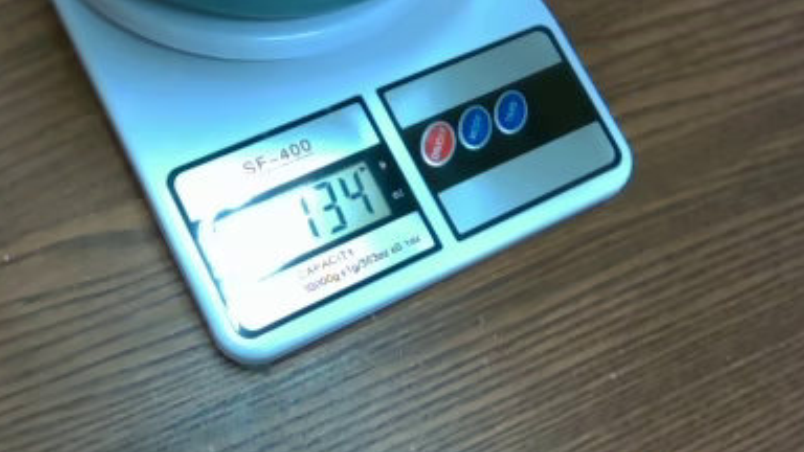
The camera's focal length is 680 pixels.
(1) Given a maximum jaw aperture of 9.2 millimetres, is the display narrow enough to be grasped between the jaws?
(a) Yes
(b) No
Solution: b
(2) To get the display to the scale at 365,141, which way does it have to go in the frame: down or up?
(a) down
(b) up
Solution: b
